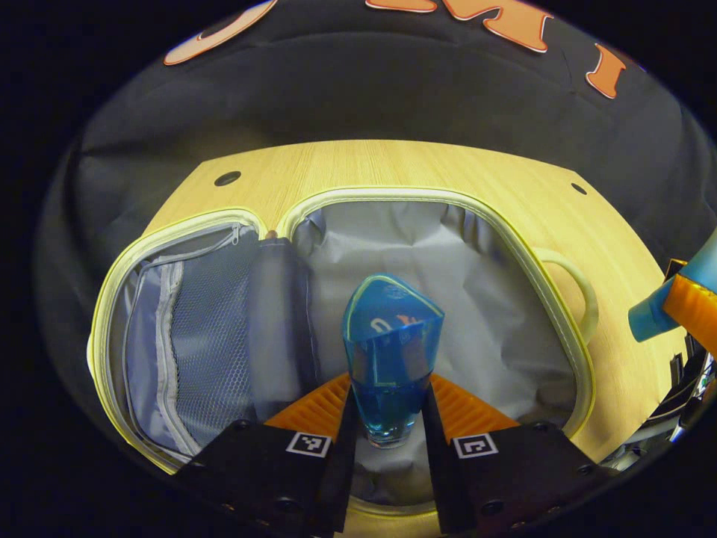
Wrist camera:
Q1. distance from the surface at (446, 223) to the surface at (290, 169) in centimetres? No need to be exact. Answer in JSON.
A1. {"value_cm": 33}

Q2. So which is further, the surface at (222, 376) or the surface at (431, 174)? Answer in JSON.
A2. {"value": "surface at (431, 174)"}

Q3. Find a small square black-and-white code marker. Give the pixel, then the depth in centimetres. Answer in JSON.
A3. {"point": [308, 444], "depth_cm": 6}

